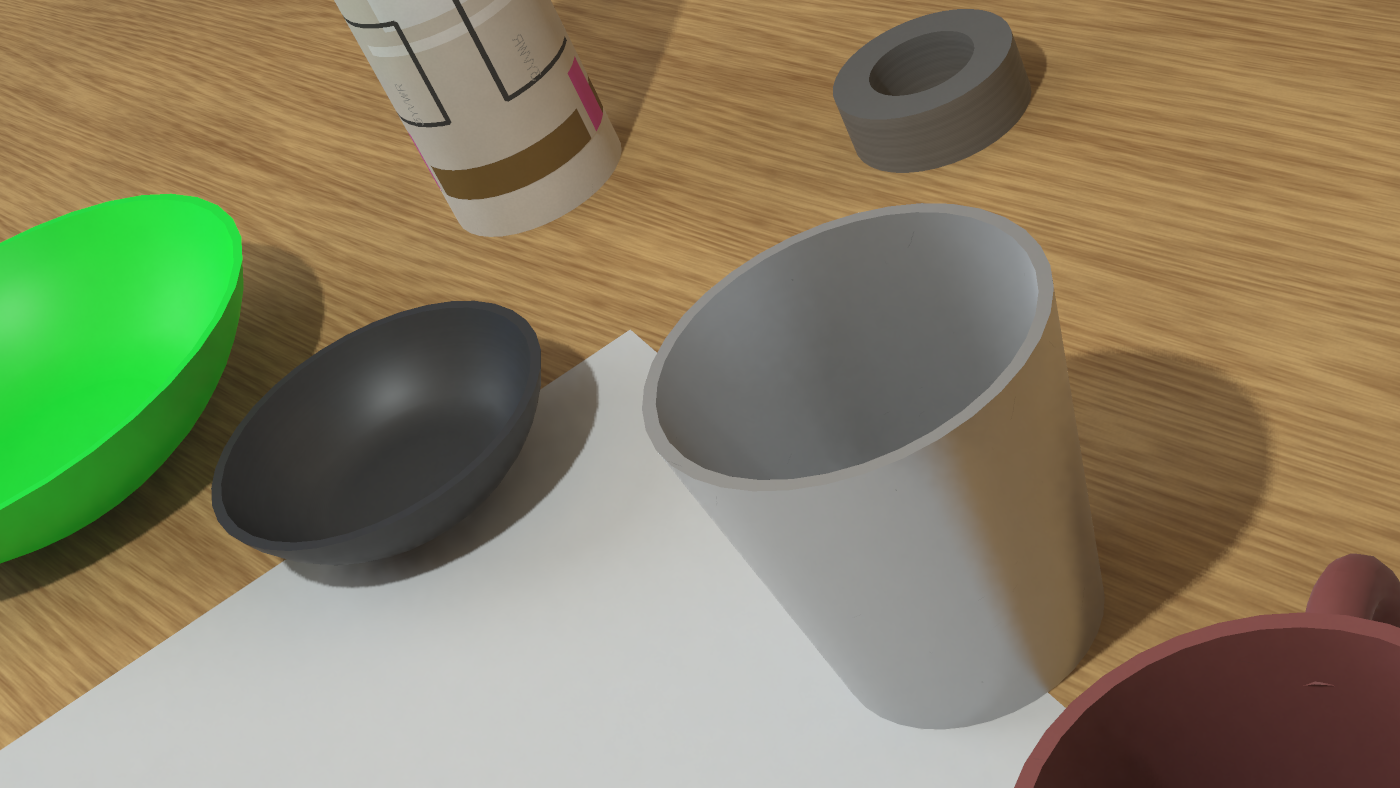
[request] how far away is the spot at pixel (827, 612) from the camera in this shot
[reply] Roughly 17.0 in
[request] how far away is the cup at (929, 527) from the camera in this shot
[reply] Roughly 16.1 in
[request] how far away is the bowl at (382, 436) from the camera in this shot
[reply] Roughly 24.3 in
[request] how far away is the spot at pixel (742, 323) from the camera in this shot
[reply] Roughly 18.2 in
